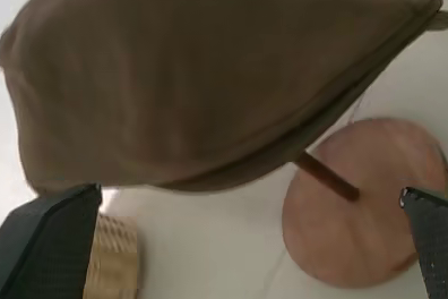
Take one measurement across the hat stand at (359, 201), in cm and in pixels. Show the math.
Actual span ≈ 13.8 cm
Edges: (322, 280), (399, 119)
Apparent span = √((399 - 322)² + (280 - 119)²) = 178 px
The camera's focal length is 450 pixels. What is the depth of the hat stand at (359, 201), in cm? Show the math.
Distance = focal length · actual span / apparent span = 450 · 13.8 / 178 = 34.9 cm
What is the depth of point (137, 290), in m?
0.519
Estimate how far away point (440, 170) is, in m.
0.300
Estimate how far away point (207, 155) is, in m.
0.161
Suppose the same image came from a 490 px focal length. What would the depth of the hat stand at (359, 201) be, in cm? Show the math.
Distance = focal length · actual span / apparent span = 490 · 13.8 / 178 = 38.0 cm
